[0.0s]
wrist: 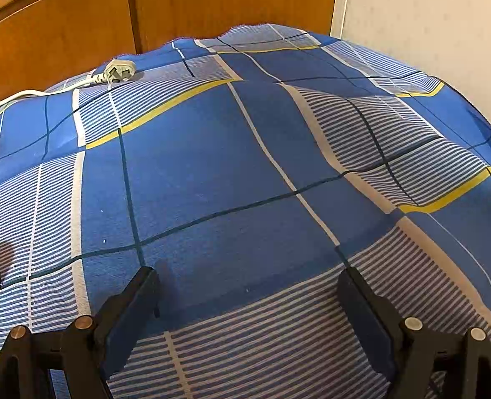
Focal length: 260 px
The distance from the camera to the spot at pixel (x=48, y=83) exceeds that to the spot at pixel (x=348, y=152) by 11.5 cm.
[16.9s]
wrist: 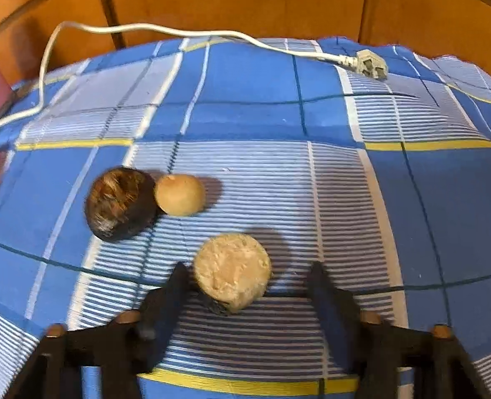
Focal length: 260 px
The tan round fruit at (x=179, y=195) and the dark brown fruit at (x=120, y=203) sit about 3.4 cm from each other.
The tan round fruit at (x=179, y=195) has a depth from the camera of 13.5 cm.
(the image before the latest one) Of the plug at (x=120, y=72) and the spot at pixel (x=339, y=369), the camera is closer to the spot at pixel (x=339, y=369).
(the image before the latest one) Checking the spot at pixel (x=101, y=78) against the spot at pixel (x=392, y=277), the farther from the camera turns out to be the spot at pixel (x=101, y=78).
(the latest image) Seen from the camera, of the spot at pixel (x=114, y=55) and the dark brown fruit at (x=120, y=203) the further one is the spot at pixel (x=114, y=55).
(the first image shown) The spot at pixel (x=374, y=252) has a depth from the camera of 12.2 cm.
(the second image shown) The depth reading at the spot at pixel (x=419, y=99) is 16.9 cm.
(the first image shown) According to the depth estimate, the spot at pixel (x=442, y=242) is 10.8 cm from the camera.
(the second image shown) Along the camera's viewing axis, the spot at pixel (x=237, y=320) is 11.2 cm out.
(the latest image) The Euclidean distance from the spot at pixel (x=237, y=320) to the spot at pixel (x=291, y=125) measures 14.4 cm.
